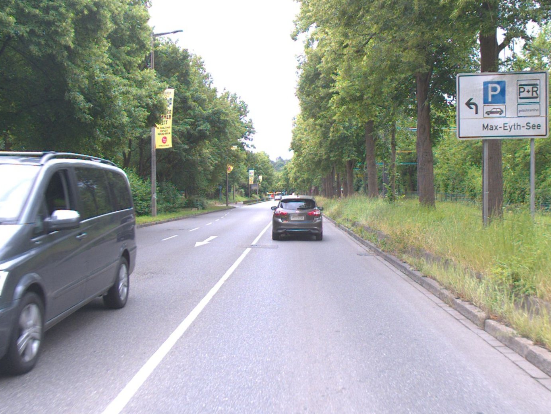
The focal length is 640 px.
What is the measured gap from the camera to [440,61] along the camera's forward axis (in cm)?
2158

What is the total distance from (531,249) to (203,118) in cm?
4030

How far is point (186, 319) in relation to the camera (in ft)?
26.7

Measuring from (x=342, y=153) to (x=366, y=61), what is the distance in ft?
80.9

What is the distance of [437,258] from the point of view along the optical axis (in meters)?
12.4

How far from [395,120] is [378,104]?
4504 mm

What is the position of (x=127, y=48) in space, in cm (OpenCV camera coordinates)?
(-652, -666, 2864)

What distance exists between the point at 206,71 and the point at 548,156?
122ft

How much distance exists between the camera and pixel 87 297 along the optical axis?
724 centimetres

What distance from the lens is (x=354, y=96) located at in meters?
29.4

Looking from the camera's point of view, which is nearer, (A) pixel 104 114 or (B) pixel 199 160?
(A) pixel 104 114

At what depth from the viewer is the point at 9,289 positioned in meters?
5.91

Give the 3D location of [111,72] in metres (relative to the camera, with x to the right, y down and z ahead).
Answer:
(-7.03, -5.50, 27.89)

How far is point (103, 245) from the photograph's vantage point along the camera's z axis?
7.78 m

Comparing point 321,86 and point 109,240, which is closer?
point 109,240

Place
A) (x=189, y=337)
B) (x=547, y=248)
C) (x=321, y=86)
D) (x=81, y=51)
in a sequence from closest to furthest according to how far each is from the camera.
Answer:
(x=189, y=337), (x=547, y=248), (x=81, y=51), (x=321, y=86)

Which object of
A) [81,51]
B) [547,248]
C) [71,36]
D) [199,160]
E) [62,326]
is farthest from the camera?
[199,160]

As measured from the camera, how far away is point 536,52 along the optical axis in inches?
560

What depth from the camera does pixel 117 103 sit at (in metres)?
24.7

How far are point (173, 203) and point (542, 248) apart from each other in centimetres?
4629

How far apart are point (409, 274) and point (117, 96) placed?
15185 millimetres

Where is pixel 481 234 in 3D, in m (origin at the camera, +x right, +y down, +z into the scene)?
(3.51, 0.45, 10.76)

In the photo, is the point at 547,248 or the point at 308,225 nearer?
the point at 547,248
